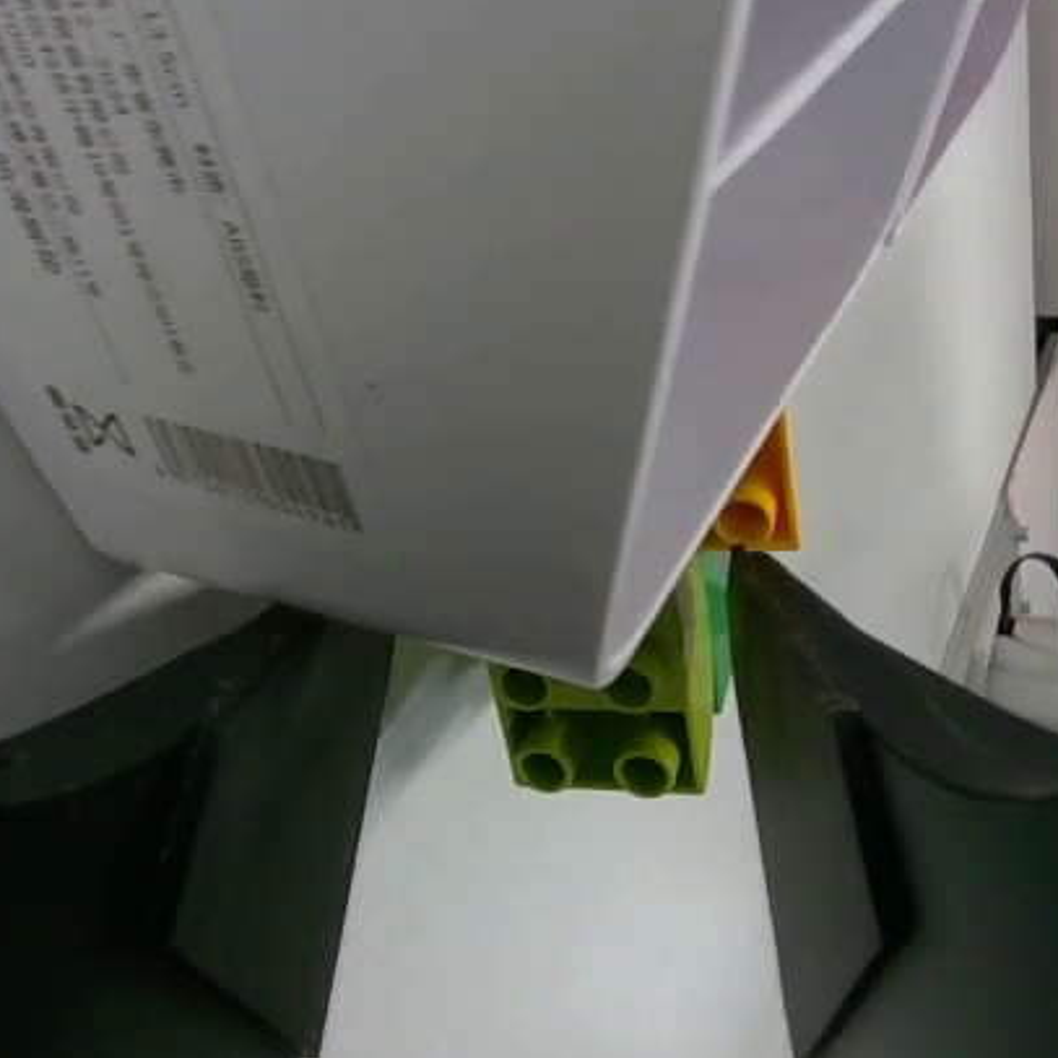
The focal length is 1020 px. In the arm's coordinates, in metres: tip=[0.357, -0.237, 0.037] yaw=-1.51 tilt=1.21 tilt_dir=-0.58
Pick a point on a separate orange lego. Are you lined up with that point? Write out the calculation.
Separate orange lego: at (757, 518)
Going straight down, the gripper lands at: (556, 575)
Gap right in the image: about 0.021 m
Gap up in the image: about 0.008 m
Image right, in the arm's axes = (cos(yaw), sin(yaw)) = (cos(-1.51), sin(-1.51)) = (0.061, -0.998)
Image up, in the arm's axes = (-sin(yaw), cos(yaw)) = (0.998, 0.061)
Move = gap right * image right + gap up * image up = 0.021 * (0.061, -0.998) + 0.008 * (0.998, 0.061) = (0.009, -0.020) m
Target = tip + move = (0.357, -0.237) + (0.009, -0.020) = (0.366, -0.257) m
Distance to move = sqrt(0.009^2 + (-0.020)^2) = 0.022 m
Lined up (within 0.02 m)? 0.022 >= 0.02, so no
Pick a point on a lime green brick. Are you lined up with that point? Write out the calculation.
Lime green brick: at (635, 734)
Going straight down, the gripper lands at: (556, 575)
Gap right in the image: about 0.010 m
Gap up in the image: about -0.025 m
Image right, in the arm's axes = (cos(yaw), sin(yaw)) = (cos(-1.51), sin(-1.51)) = (0.061, -0.998)
Image up, in the arm's axes = (-sin(yaw), cos(yaw)) = (0.998, 0.061)
Move = gap right * image right + gap up * image up = 0.010 * (0.061, -0.998) + (-0.025) * (0.998, 0.061) = (-0.024, -0.012) m
Target = tip + move = (0.357, -0.237) + (-0.024, -0.012) = (0.333, -0.249) m
Distance to move = sqrt((-0.024)^2 + (-0.012)^2) = 0.027 m
Lined up (within 0.02 m)? 0.027 >= 0.02, so no
